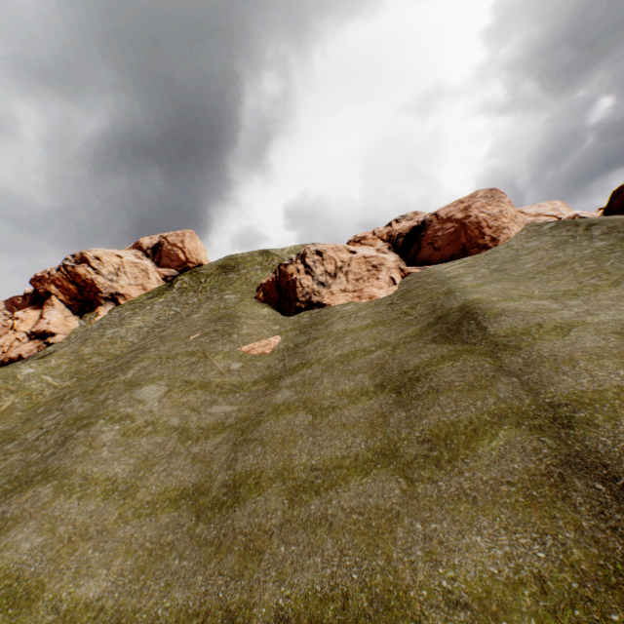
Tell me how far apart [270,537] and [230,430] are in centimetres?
581

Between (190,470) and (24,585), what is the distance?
14.9ft

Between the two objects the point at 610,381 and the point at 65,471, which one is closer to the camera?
the point at 610,381

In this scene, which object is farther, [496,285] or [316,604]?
[496,285]

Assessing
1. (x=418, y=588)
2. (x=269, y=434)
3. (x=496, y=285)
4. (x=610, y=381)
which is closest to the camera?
(x=418, y=588)

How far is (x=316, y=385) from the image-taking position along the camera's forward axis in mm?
12844

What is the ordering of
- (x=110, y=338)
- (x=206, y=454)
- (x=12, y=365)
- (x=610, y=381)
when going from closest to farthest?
1. (x=610, y=381)
2. (x=206, y=454)
3. (x=110, y=338)
4. (x=12, y=365)

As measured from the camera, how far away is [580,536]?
461cm

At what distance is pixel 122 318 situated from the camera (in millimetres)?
39719

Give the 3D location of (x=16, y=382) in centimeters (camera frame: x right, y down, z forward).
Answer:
(-2196, 525, 2316)

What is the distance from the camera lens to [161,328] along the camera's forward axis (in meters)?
33.4

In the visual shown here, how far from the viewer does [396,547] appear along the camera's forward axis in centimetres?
570

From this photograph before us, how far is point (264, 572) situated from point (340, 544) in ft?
5.66

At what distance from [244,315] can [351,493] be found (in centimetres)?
2141

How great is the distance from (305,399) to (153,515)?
5992mm

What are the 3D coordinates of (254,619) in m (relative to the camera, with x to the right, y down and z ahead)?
(-1.04, 5.60, 5.68)

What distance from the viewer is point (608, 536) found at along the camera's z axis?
14.6 feet

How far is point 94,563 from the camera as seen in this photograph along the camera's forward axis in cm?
830

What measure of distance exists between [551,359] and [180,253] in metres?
56.6

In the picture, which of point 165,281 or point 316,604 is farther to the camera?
point 165,281

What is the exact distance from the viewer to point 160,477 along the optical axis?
11.1m

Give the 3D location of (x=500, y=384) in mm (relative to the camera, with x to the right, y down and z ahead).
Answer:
(4927, 1897, 8148)

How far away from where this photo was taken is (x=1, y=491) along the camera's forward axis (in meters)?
12.3
